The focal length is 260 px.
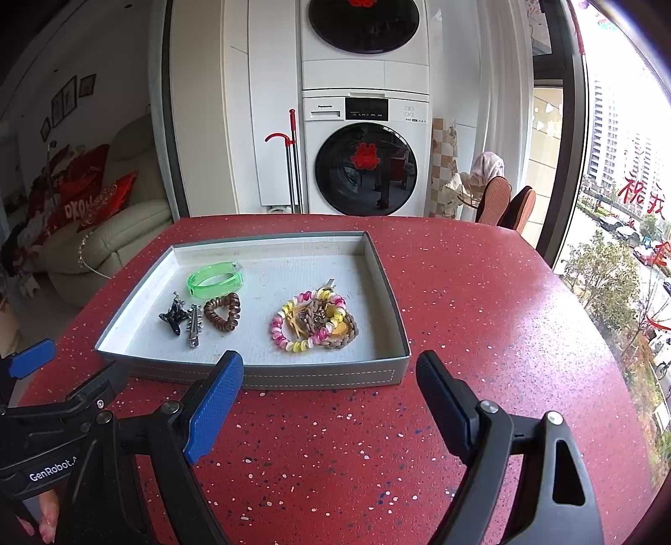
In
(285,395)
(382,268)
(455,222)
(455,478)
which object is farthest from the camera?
(455,222)

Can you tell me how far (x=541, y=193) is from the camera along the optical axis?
1139 mm

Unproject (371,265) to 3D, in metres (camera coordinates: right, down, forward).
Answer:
(0.052, -0.026, 0.310)

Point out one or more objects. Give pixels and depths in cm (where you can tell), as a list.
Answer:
- silver hair clip (193,325): 23.6 cm
- green translucent bracelet (215,278)
- table (482,302): 27.0 cm
- brown spiral hair tie (223,312)
- shallow grey tray (318,374): 17.7 cm

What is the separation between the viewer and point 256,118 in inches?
41.15

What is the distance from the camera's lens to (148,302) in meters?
0.274

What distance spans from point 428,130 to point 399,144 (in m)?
0.169

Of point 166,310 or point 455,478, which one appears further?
point 166,310

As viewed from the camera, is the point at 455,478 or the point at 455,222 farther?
the point at 455,222

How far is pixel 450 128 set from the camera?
1.016m

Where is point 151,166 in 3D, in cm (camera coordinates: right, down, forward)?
(-99.6, -67.5, 108.1)

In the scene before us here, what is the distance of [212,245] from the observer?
341 mm

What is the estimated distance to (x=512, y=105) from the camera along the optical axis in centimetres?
65.9

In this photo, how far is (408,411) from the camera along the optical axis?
174 mm

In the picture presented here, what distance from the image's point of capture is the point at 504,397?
6.65 inches

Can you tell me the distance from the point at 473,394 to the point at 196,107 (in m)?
1.176

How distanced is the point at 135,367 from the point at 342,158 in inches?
46.74

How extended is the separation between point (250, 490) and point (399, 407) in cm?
12.5
